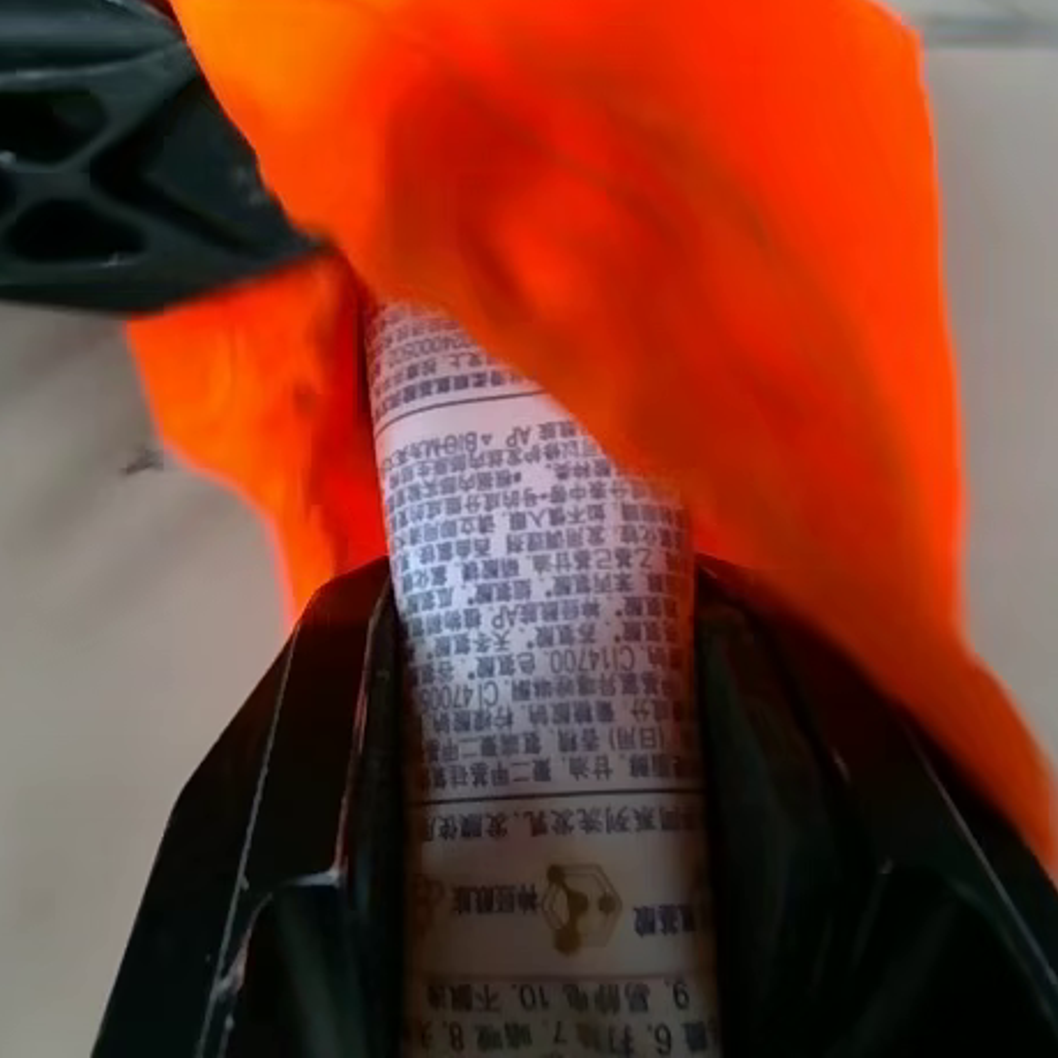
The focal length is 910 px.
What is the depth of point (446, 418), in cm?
8.1
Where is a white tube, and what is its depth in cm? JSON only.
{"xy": [529, 646], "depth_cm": 7.3}
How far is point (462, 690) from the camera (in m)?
0.074
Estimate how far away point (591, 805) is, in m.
0.069
